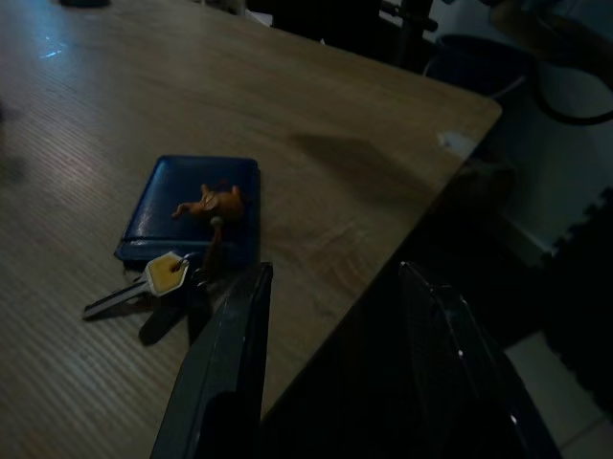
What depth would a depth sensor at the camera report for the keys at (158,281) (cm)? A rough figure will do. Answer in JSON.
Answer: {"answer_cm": 19}
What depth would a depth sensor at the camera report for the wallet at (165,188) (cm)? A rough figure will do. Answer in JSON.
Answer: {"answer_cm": 24}
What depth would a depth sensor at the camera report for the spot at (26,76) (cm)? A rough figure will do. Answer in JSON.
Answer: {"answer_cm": 36}
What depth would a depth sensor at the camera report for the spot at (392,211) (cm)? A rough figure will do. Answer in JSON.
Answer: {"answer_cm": 27}
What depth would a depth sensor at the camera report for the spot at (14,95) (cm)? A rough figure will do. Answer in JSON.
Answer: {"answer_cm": 33}
